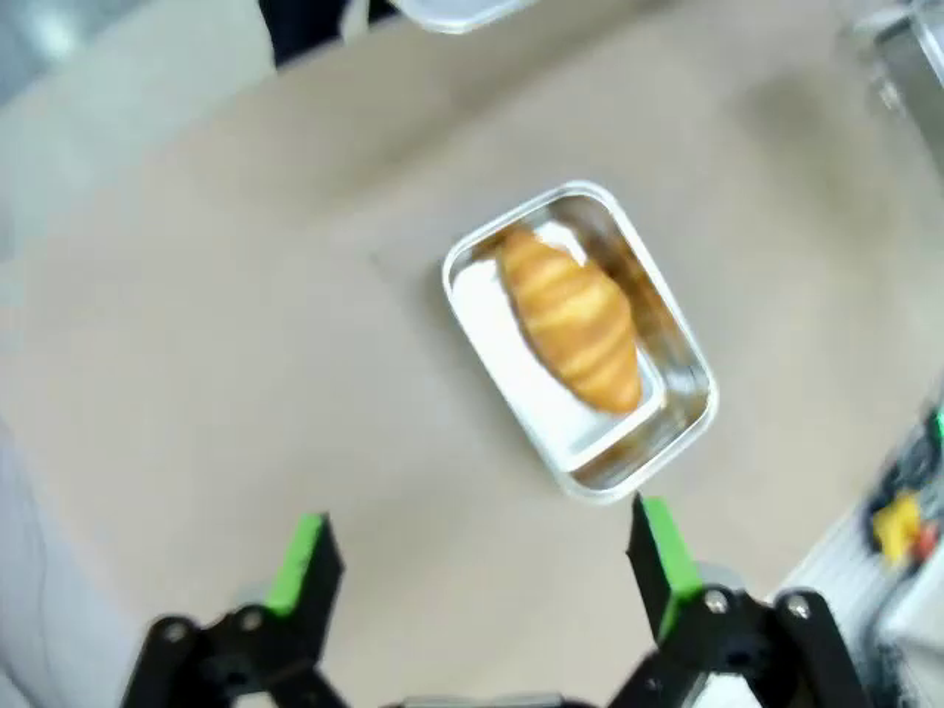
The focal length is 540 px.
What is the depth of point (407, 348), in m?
0.36
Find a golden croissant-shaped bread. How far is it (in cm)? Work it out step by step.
Position in the image: (575, 313)
Endpoints: (503, 247), (640, 384)
Size in pixels = sqrt((640 - 503)^2 + (384 - 247)^2) = 194 px
Physical size: about 13.4 cm
Depth = focal length * physical size / size in pixels = 540 * 13.4 / 194 = 37.3 cm
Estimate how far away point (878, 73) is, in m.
0.48
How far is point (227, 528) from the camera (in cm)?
33.2
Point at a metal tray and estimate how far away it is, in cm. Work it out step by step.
Position in the image: (598, 453)
Endpoints: (508, 212), (660, 465)
Size in pixels = sqrt((660 - 508)^2 + (465 - 212)^2) = 295 px
Physical size: about 19.4 cm
Depth = focal length * physical size / size in pixels = 540 * 19.4 / 295 = 35.5 cm
